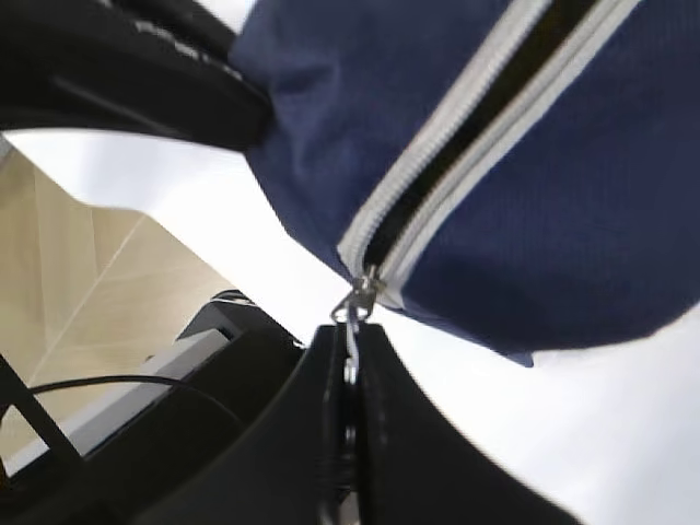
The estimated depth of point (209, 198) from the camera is 14 in.
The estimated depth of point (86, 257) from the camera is 48 in.
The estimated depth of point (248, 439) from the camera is 3 in.
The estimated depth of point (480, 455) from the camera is 3 in.
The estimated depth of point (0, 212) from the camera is 51 in.
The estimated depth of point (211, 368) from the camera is 33 in.
